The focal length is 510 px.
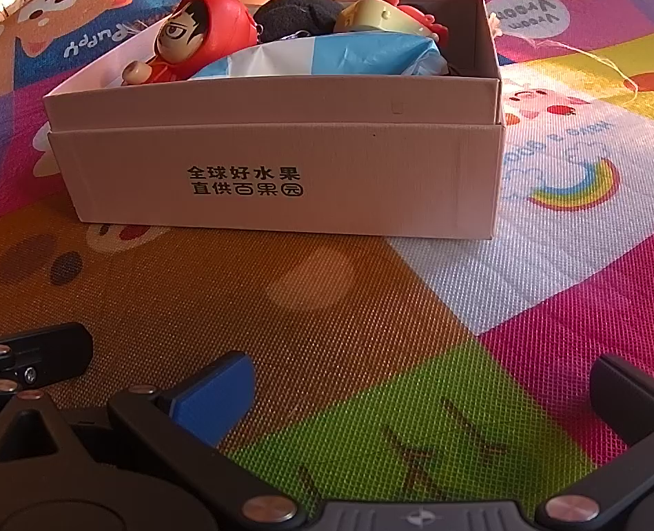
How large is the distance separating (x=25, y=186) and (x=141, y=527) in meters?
0.295

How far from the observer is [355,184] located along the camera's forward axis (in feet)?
0.616

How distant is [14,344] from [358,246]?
0.432ft

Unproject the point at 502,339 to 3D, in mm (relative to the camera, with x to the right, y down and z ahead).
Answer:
(56, 24, 158)

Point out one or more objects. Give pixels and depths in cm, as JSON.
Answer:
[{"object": "box", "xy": [282, 156], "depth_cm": 18.7}, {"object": "mat", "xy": [551, 253], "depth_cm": 18.5}]

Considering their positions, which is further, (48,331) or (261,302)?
(261,302)

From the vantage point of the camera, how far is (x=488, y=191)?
0.178 metres

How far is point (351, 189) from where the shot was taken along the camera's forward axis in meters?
0.189

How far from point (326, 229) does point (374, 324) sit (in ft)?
0.165

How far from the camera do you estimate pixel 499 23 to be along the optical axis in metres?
0.396

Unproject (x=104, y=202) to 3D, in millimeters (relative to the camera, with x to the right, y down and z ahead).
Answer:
(-105, -28, 223)

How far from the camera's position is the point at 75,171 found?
0.216m

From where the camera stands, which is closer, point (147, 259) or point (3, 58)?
point (147, 259)

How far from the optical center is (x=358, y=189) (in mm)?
189

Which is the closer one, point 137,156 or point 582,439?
point 582,439

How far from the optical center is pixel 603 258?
0.178 m

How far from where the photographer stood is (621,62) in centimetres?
34.5

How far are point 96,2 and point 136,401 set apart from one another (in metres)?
0.495
